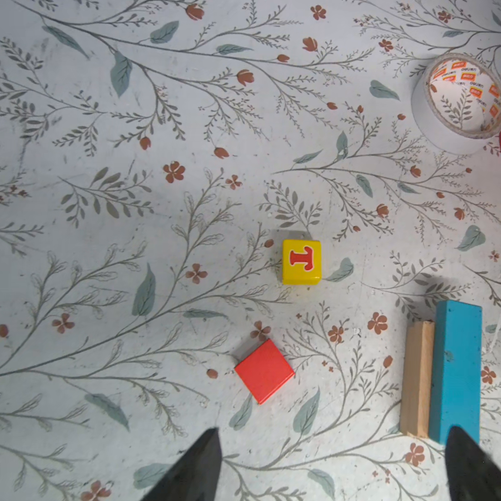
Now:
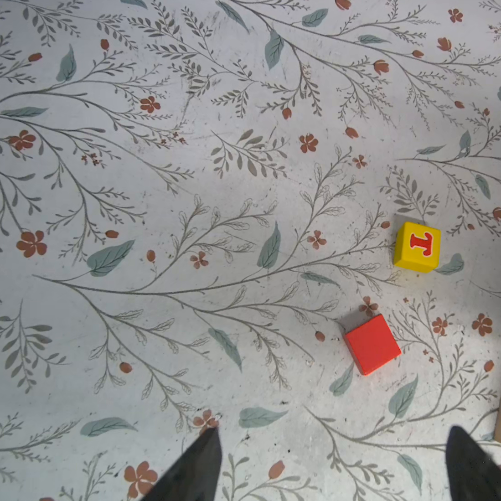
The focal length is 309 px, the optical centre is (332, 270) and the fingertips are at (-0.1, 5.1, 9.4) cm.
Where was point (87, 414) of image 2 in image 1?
out of view
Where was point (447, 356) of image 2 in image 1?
[346, 362]
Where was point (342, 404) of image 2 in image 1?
[244, 437]
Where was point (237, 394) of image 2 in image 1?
[128, 456]
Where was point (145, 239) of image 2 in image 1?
out of view
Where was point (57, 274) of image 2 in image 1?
out of view
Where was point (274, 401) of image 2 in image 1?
[170, 453]
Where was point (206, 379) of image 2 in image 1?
[90, 449]
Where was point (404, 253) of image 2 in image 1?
[285, 272]
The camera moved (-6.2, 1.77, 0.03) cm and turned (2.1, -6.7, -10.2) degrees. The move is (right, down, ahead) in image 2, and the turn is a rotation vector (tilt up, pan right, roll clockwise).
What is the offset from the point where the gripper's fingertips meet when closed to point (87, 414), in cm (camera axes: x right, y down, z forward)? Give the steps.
In image 1: out of view, so can't triangulate
Estimated depth: about 19.3 cm
Right of the camera: about -15.4 cm
Down from the camera: about 8.5 cm
From the fingertips = (right, down, depth) - fingertips = (-15.4, 8.5, 19.3) - (-0.1, 5.1, 9.4) = (-15.3, 3.4, 9.9) cm
Is that point where the fingertips would close? no
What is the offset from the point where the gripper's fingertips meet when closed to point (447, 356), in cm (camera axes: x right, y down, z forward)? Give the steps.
In image 1: (346, 362)
Lens distortion: small
Corrected for the turn = (346, 362) rotated by (-2.1, 6.7, 10.2) degrees = (365, 380)
Shift in x = 365 - 447 = -82 px
Pixels from centre = 365 - 332 = 33 px
Depth = (focal length * move right - pixels from centre * move ahead) / shift = (309 * (-6.2) - 33 * 0.03) / (-82) = (-1915.8 - 0.99) / (-82) = -1916.79 / (-82) = 23.4 cm
Right of the camera: about 8.7 cm
Down from the camera: about 6.2 cm
From the fingertips = (right, down, depth) - fingertips = (8.7, 6.2, 23.4) - (-0.1, 5.1, 9.4) = (8.8, 1.1, 14.0) cm
Is that point where the fingertips would close? no
